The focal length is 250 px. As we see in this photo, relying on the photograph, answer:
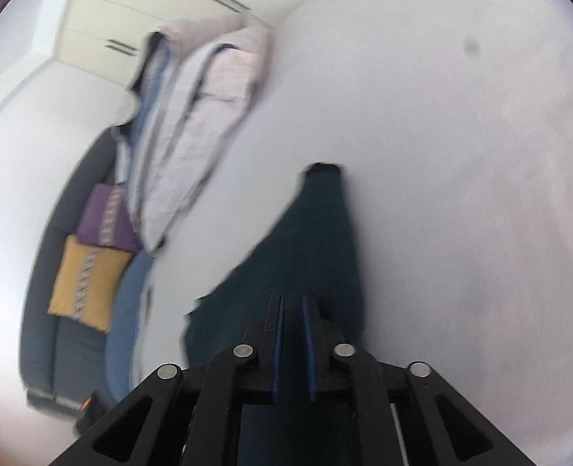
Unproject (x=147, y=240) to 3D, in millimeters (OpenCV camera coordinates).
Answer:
(-421, 19, 658)

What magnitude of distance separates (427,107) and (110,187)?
5.201 feet

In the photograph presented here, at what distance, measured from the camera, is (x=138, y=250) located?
1050 mm

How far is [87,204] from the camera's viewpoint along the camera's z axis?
106.5 centimetres

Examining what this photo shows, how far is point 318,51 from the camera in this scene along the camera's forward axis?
292 millimetres

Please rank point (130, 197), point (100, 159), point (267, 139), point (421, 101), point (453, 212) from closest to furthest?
point (453, 212) < point (421, 101) < point (267, 139) < point (130, 197) < point (100, 159)

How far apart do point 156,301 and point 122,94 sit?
1.766 feet

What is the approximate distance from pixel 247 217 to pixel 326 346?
0.202 meters

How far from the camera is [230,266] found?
259mm

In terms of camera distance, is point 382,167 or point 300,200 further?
point 300,200

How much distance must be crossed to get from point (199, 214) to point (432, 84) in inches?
16.03

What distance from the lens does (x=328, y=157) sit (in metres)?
0.188

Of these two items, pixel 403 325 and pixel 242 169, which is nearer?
pixel 403 325

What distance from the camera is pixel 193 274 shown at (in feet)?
1.165

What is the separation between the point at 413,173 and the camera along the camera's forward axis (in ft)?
0.399

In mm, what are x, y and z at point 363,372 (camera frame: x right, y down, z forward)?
(22, 41, 61)

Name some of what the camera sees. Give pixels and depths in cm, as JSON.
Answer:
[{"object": "dark green garment", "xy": [318, 238], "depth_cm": 14.8}, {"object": "white bed", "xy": [457, 143], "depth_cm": 10.2}]

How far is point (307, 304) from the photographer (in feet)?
0.360
